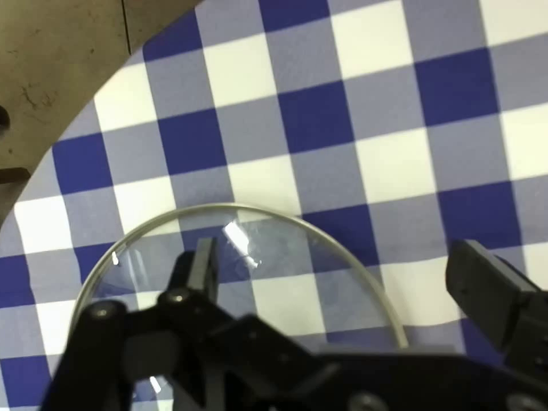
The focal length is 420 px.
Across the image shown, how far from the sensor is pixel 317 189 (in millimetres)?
281

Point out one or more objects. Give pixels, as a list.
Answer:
- glass lid [269, 268]

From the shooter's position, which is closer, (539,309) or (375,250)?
(539,309)

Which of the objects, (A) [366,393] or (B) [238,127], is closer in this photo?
(A) [366,393]

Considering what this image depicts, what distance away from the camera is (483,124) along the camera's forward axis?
263mm

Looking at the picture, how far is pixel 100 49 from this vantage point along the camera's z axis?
106.1 centimetres

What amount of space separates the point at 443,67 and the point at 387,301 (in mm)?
151

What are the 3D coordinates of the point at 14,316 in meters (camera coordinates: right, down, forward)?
(-0.209, 0.089, 0.327)

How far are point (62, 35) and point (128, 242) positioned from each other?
1.007 meters

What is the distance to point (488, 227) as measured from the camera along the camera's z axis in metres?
0.267

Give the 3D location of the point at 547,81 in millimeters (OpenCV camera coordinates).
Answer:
(160, -73, 255)

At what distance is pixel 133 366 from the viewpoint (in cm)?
10.6

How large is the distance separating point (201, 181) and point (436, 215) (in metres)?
0.157

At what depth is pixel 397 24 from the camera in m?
0.265

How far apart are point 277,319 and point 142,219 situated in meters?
0.121

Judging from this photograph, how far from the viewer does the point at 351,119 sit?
27.4 centimetres

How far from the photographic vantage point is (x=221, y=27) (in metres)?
0.283
